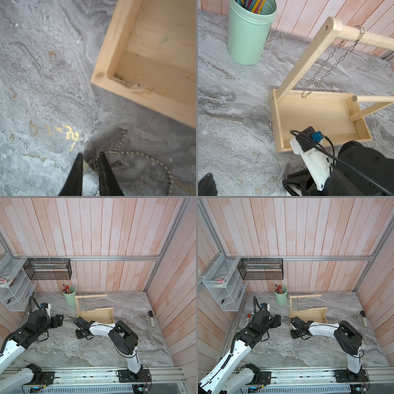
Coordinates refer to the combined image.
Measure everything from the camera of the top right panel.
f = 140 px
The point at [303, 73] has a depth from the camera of 26.9 cm.
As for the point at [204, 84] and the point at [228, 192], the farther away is the point at [204, 84].
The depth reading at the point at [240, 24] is 29.8 cm.
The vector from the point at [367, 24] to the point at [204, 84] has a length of 66.2 cm.
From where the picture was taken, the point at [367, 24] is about 63.8 cm away.
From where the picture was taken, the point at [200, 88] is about 30.8 cm away.
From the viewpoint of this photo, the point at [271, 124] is 36.0 cm away.
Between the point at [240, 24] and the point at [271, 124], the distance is 23.7 cm.
